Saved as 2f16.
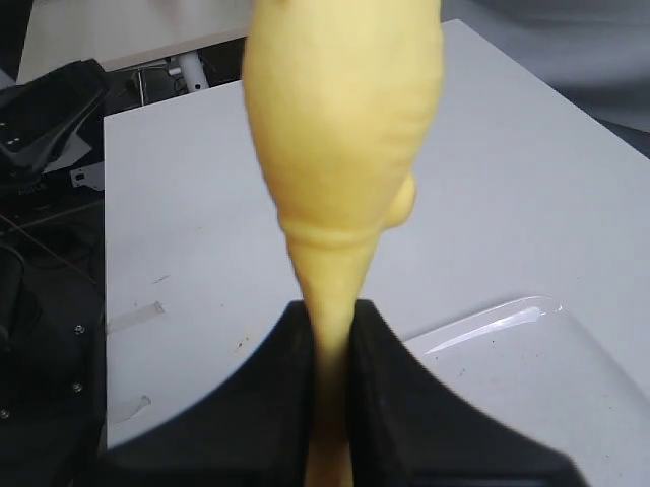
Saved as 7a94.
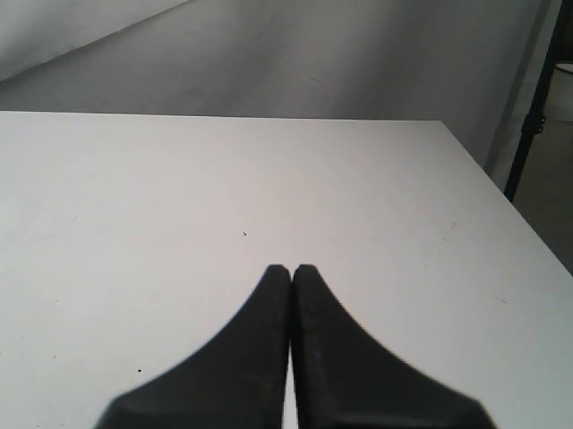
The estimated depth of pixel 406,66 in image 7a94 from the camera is 871 mm.
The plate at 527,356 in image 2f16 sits 478 mm from the camera.
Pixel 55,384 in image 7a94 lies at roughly 289 mm from the camera.
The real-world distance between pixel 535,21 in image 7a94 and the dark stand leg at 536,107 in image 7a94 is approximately 158 mm.
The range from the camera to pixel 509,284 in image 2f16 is 537 mm.
